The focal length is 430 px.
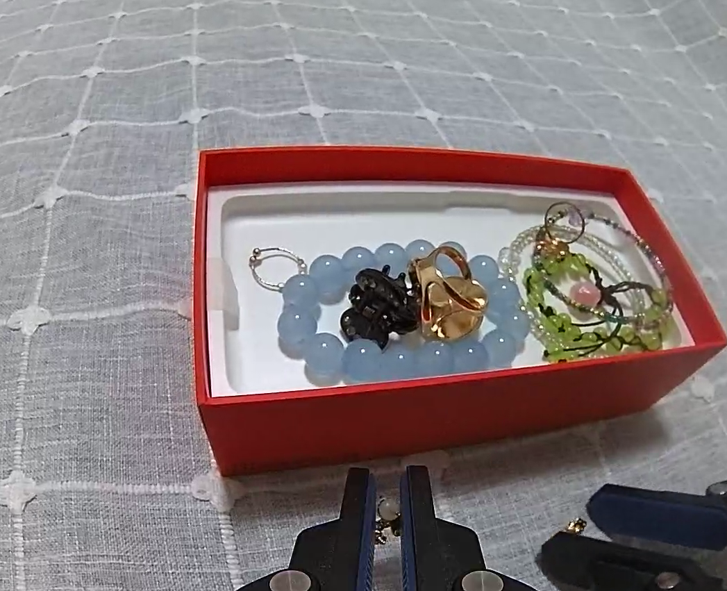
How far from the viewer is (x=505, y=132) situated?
0.316 metres

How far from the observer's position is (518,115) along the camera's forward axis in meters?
0.339

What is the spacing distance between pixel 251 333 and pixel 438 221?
0.082 m

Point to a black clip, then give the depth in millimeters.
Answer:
(375, 310), 149 millimeters

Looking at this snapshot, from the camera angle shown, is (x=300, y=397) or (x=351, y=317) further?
(x=351, y=317)

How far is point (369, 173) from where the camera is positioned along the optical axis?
0.601 feet

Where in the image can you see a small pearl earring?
(387, 518)

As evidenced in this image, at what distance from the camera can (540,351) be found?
162mm

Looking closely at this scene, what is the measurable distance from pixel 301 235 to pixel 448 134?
0.168m

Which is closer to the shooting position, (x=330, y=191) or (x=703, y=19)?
(x=330, y=191)

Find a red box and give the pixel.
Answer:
(428, 417)

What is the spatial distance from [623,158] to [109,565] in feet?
1.265

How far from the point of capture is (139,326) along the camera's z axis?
0.182m

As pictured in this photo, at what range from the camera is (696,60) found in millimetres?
498

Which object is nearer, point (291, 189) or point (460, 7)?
point (291, 189)

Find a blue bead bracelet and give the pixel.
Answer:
[323,355]

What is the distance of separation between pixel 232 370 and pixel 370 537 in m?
0.065

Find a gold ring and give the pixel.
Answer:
(448, 303)

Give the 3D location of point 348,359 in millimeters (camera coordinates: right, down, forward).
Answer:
(-4, 18, 143)

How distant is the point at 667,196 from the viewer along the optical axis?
0.310m

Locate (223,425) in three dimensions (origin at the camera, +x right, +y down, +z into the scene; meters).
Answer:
(-0.035, 0.032, 0.121)

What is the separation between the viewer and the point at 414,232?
0.594ft
